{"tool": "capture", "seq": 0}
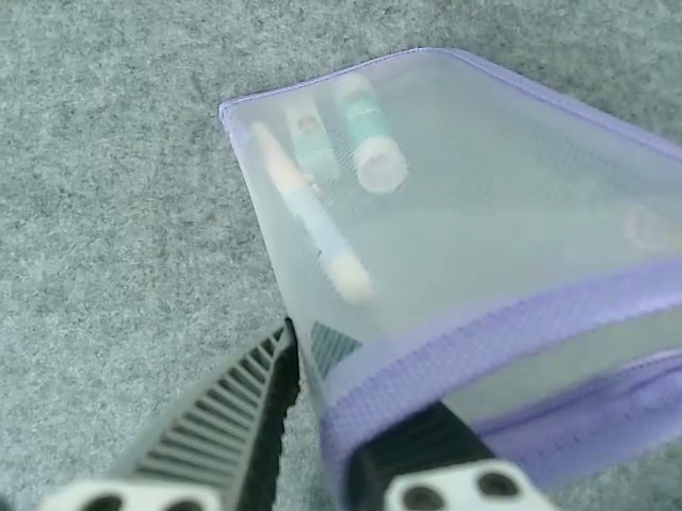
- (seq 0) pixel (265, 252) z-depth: 25.9 centimetres
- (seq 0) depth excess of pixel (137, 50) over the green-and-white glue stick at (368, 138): 5.0 centimetres
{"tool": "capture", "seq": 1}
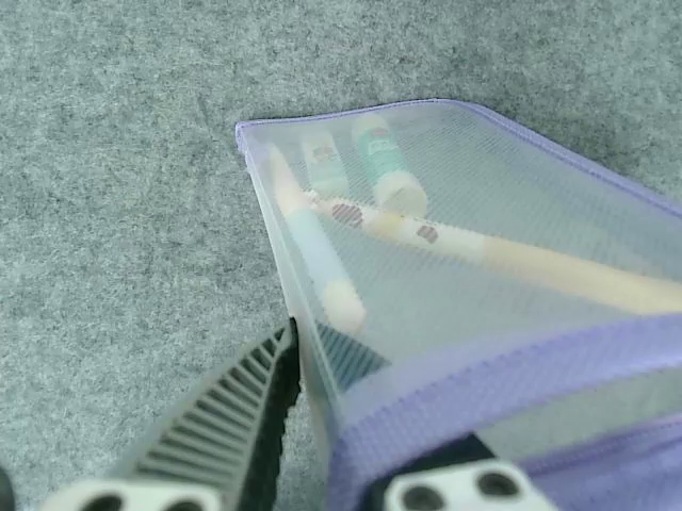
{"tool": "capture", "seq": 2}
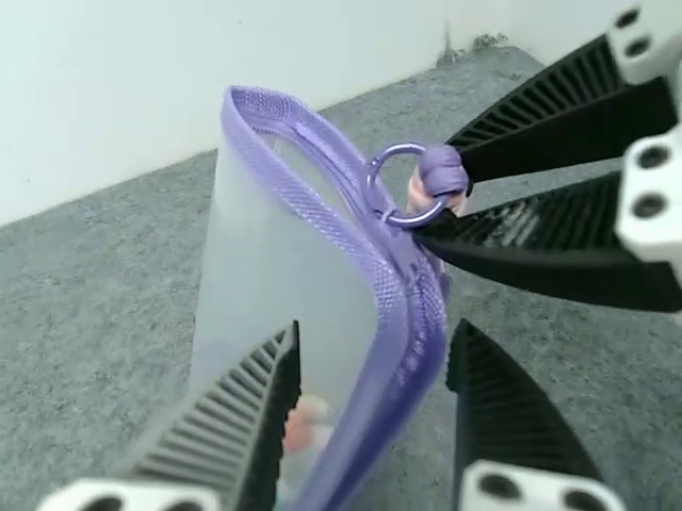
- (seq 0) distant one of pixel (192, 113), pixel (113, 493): Pixel (192, 113)
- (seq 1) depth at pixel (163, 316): 25.8 centimetres
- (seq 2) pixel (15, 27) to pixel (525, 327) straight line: 45.5 centimetres
